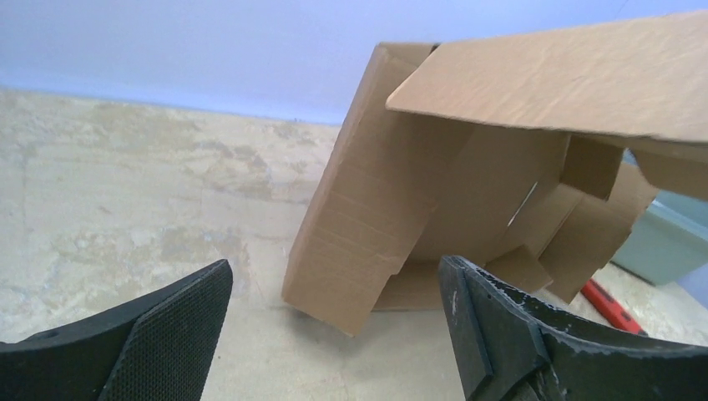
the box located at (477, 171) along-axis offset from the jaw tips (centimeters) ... 15.3
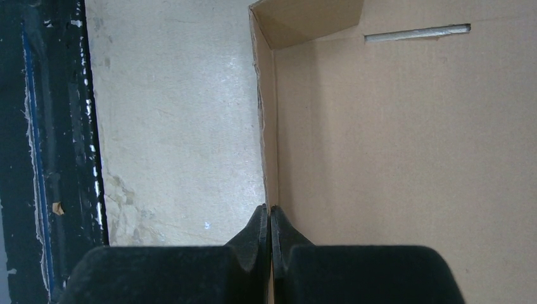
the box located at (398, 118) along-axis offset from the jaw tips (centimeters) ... 5.2
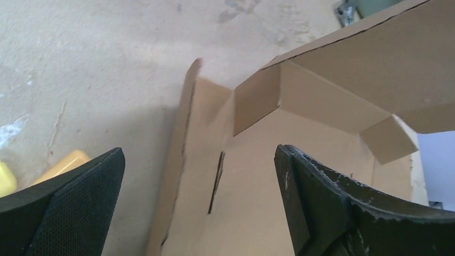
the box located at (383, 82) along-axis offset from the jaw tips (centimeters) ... 12.3
